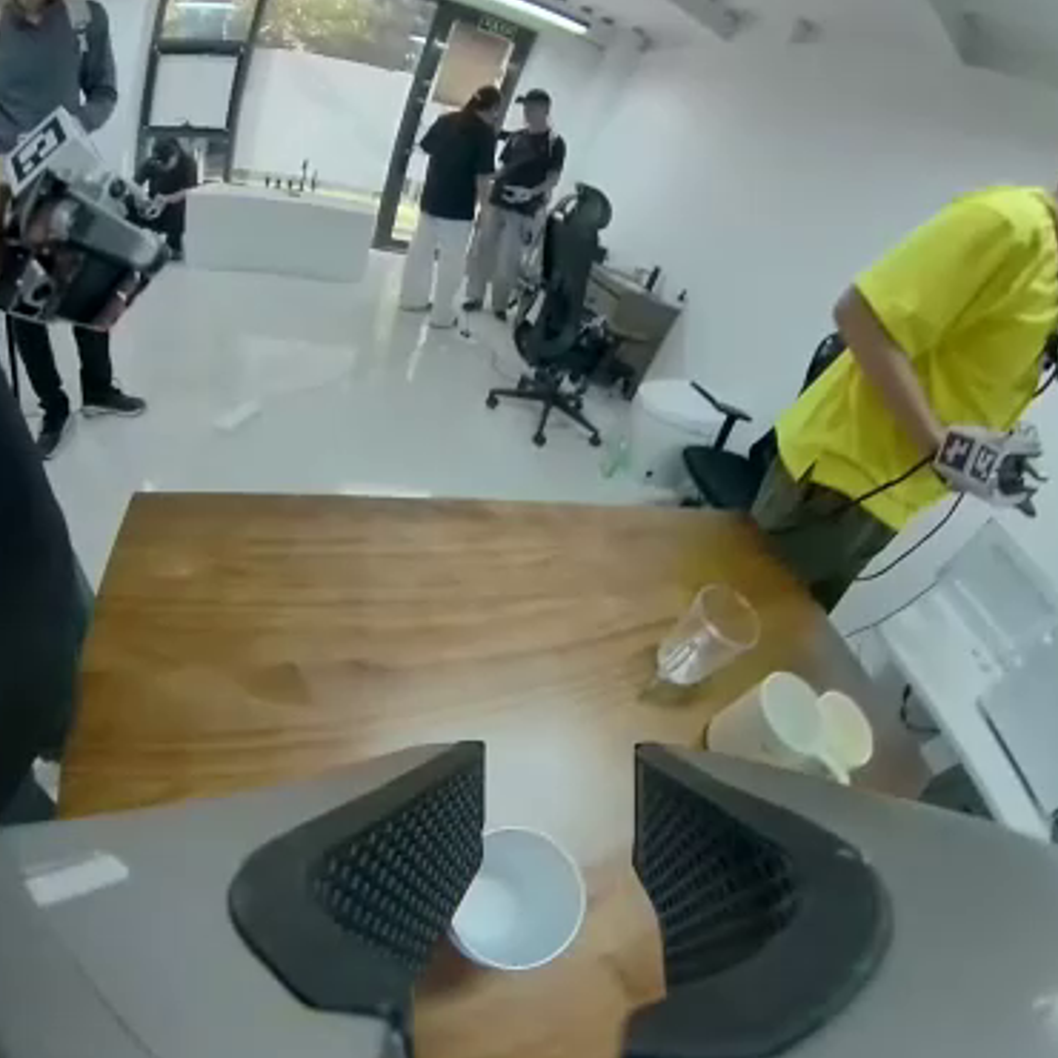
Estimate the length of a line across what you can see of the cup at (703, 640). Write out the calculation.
Real size ~ 13.1 cm
Edges: (662, 682), (745, 599)
Size in the image = sqrt((745 - 662)**2 + (682 - 599)**2) = 117 px
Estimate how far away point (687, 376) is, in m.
2.629
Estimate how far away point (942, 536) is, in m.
1.426
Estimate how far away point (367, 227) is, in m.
2.710
